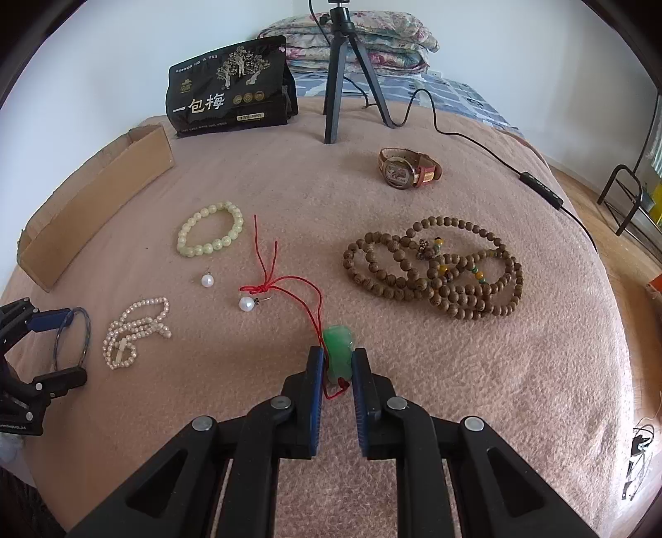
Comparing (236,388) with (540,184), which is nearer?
(236,388)

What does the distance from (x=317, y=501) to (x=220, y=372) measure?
3.32 inches

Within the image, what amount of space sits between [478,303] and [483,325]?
0.01 meters

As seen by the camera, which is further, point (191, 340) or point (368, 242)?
point (368, 242)

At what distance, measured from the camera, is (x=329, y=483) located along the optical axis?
0.303ft

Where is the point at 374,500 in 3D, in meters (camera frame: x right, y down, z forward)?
(0.019, 0.099, 0.086)

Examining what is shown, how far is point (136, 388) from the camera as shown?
0.11m

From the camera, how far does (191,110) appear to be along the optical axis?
12.14 inches

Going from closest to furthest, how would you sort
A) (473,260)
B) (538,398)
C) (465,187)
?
(538,398) → (473,260) → (465,187)

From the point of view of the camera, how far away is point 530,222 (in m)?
0.19

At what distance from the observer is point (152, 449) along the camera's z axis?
93 millimetres

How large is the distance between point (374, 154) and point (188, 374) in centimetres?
27.2

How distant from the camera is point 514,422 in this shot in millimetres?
100

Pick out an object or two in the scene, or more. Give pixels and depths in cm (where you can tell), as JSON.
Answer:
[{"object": "white pearl strand", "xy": [135, 333]}, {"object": "green jade pendant", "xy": [339, 352], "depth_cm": 11.8}, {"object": "wristwatch", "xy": [408, 169], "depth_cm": 20.3}, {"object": "red cord", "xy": [286, 286]}, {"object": "pale green bead bracelet", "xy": [210, 229]}]

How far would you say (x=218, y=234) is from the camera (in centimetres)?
18.3

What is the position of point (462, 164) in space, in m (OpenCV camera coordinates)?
(0.156, -0.148, 0.252)

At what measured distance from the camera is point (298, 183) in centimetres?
21.8

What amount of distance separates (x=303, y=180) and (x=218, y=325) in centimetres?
15.3
